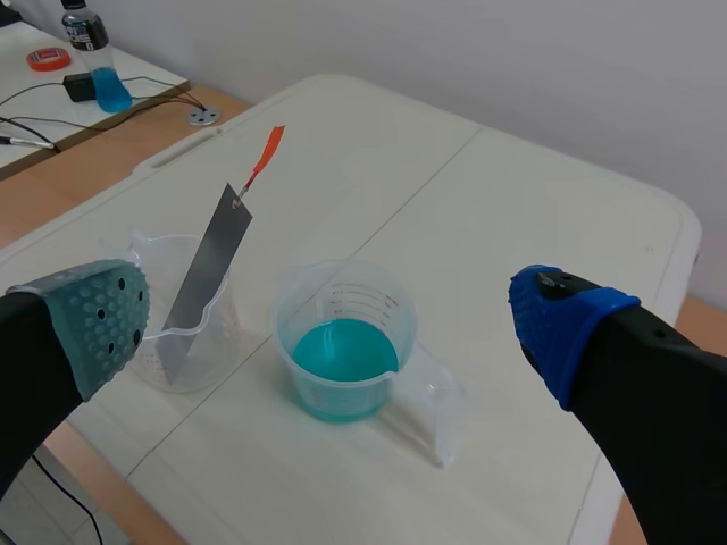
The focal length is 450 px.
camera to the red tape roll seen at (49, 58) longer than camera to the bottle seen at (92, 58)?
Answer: yes
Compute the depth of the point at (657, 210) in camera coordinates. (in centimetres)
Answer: That's 49.2 centimetres.
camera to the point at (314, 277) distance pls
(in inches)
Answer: About 12.2 inches.
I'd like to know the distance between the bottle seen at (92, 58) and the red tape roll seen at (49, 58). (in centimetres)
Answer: Around 32.1 centimetres, point to point.
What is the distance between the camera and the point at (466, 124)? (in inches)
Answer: Its depth is about 23.4 inches.
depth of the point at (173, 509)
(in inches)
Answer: Somewhere near 11.1 inches.
